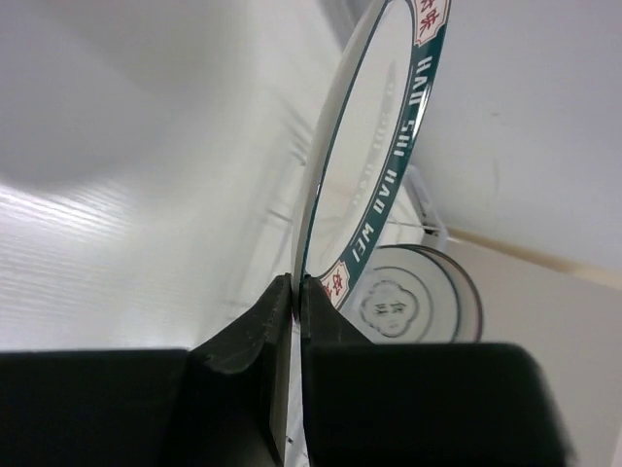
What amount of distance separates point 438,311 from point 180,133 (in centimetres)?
41.4

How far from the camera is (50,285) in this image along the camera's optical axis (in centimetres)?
20.3

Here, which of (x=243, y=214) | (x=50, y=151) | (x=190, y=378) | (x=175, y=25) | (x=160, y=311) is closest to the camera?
(x=190, y=378)

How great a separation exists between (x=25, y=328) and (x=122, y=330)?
6.1 centimetres

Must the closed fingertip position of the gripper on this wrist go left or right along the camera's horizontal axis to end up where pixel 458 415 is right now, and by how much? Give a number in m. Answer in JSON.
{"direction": "right", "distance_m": 0.018}

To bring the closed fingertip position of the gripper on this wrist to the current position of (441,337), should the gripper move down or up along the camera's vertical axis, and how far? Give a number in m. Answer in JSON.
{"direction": "down", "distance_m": 0.122}

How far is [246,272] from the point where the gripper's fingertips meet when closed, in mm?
217

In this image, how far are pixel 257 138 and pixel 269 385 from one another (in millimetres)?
280

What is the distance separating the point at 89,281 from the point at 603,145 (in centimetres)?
58.5

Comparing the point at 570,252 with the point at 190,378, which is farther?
the point at 570,252

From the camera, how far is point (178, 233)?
0.882ft

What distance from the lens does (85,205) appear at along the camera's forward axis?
0.21m

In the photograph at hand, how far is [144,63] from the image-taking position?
0.695 ft

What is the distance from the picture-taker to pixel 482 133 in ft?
1.87

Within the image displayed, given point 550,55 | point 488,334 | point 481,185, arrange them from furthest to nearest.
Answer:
point 488,334, point 481,185, point 550,55

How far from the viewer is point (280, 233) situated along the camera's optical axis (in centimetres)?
38.8

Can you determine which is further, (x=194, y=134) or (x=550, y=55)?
(x=550, y=55)

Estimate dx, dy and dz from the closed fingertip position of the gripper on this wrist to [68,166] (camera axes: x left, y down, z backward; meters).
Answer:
(0.120, -0.053, -0.044)

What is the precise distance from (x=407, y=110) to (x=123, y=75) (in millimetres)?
155

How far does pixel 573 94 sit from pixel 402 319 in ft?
1.11

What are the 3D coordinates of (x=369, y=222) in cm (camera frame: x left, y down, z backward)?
(-3.0, -0.6, -20.7)

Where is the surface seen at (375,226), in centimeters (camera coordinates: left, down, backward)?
(-3.4, -0.4, -21.2)

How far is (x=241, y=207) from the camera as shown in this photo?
0.32 meters

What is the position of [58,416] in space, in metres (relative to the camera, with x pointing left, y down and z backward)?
(0.020, 0.015, -0.030)

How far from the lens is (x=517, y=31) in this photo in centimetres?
36.5

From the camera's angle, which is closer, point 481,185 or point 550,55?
point 550,55

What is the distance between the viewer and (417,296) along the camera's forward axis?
0.53 m
